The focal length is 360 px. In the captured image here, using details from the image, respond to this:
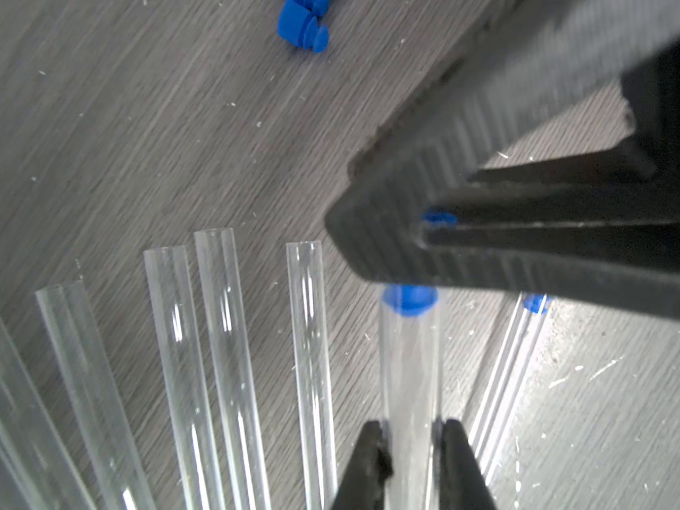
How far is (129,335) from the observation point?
0.598 ft

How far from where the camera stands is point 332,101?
0.170 metres

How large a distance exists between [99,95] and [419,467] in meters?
0.194

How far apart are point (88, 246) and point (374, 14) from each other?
0.545 feet

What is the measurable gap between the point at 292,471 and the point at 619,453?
16.5 centimetres

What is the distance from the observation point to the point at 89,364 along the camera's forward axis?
18.4 cm

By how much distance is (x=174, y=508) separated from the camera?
0.598 ft

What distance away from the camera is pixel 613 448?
16.5cm

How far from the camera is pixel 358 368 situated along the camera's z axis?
173 mm

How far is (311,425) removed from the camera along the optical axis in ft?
0.578

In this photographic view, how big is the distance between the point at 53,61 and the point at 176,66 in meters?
0.052

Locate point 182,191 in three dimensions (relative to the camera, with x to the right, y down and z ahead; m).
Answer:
(-0.070, -0.028, 0.179)

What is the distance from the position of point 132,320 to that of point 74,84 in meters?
0.102

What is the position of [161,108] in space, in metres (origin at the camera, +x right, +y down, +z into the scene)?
(-0.079, -0.063, 0.177)

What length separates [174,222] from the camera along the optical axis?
0.179 m

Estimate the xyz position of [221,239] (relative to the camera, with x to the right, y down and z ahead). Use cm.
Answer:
(-5.3, -0.7, 17.7)

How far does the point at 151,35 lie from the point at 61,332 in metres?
0.131

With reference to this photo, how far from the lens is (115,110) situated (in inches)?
7.04
